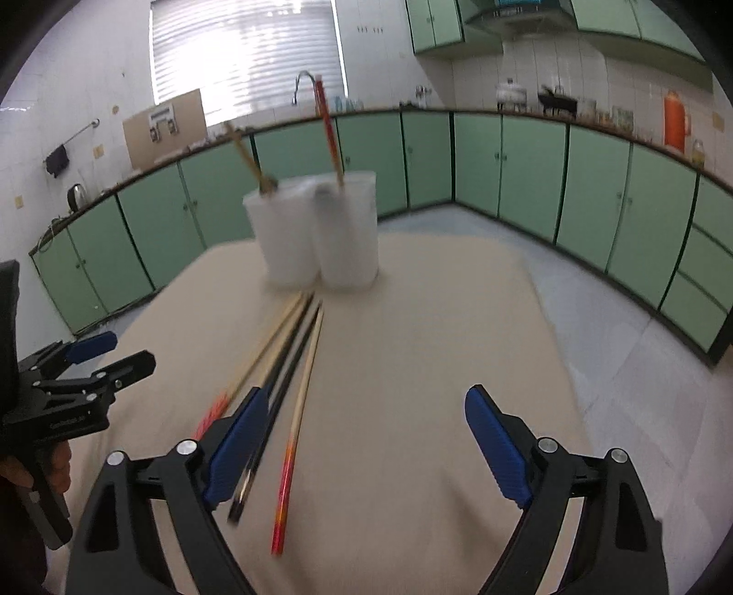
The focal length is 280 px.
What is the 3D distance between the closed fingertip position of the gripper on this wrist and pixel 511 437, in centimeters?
7.1

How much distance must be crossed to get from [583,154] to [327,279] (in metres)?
1.44

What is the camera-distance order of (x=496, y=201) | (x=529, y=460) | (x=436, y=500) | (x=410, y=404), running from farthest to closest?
(x=496, y=201) > (x=410, y=404) > (x=436, y=500) > (x=529, y=460)

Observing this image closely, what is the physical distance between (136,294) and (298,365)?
1806 millimetres

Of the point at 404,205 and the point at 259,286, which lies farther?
the point at 404,205

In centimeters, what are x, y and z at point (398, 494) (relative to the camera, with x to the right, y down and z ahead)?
(2.0, 11.3, 14.7)

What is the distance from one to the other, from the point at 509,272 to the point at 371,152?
1556 mm

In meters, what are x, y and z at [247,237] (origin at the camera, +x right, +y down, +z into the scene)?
(-0.714, -0.446, 1.542)

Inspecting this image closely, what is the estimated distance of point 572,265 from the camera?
1.23 meters

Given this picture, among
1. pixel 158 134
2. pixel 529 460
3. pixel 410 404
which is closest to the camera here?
pixel 529 460

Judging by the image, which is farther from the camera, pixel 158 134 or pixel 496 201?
pixel 496 201

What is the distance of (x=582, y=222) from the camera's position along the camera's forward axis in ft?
3.58

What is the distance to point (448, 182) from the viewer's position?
192.4cm

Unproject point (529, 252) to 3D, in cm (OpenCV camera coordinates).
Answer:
(91.8, -33.3, 137.0)

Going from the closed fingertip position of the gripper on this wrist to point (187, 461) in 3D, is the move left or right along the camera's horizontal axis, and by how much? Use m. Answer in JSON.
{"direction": "left", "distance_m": 0.051}

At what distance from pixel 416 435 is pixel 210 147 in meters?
1.63

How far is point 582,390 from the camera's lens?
68.1 centimetres

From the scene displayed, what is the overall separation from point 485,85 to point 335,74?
127.1 cm

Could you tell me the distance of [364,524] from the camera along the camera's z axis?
5.24 inches

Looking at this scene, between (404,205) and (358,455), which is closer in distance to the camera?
(358,455)

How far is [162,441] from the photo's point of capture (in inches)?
7.09

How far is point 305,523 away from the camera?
13.4cm

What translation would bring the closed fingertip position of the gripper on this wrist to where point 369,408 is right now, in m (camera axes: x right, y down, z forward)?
(0.001, 0.035, 0.073)

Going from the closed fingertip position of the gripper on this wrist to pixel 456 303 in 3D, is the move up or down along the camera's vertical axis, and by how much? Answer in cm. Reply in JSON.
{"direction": "up", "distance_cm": 4.5}

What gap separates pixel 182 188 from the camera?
120.0 centimetres

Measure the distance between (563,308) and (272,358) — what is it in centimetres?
118.4

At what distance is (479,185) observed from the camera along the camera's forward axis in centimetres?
170.8
